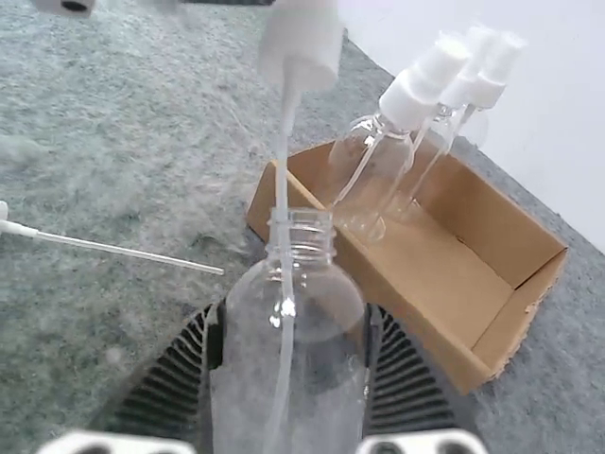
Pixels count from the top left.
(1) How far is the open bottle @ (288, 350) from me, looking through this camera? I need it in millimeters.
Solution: 115 mm.
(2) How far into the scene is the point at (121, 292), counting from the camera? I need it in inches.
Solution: The camera is 8.2 in from the point at (121, 292).
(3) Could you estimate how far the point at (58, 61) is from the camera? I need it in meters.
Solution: Roughly 0.306 m.
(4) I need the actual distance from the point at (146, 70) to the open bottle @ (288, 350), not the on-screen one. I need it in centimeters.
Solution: ~29.1 cm
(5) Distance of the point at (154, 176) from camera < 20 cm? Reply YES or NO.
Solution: NO.
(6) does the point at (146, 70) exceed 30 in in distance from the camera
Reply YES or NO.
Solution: NO.
